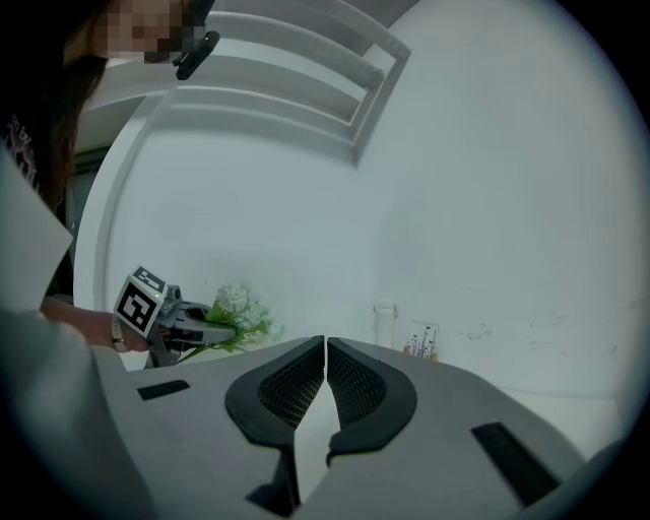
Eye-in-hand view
[request] distance from the flowers near (x=240, y=310) to the point at (x=298, y=174)? Reply in plain English.
[reply] Around 51.5 cm, point to point.
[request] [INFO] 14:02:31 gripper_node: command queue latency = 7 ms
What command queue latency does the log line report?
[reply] 7 ms
[request] How much distance separates the camera from the flowers near (x=240, y=310)? Reply in plain English.
[reply] Close to 20.3 cm.
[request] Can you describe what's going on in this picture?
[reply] A fisheye view looks past a pair of dark gripper jaws toward a plain white surface. On the left, a person with long hair and a blurred face holds a gripper device near a bunch of white flowers with green leaves. A pale cylindrical object and a small clear item with dark marks are near the middle.
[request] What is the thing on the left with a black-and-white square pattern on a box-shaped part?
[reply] A hand-held gripper device
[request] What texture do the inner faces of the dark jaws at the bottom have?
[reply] They have a fine, grid-like raised texture.
[request] If you measured straight from the point at (x=195, y=232) to the point at (x=238, y=260) with a ruler, what would you get? Reply in plain English.
[reply] It's about 15.3 cm.
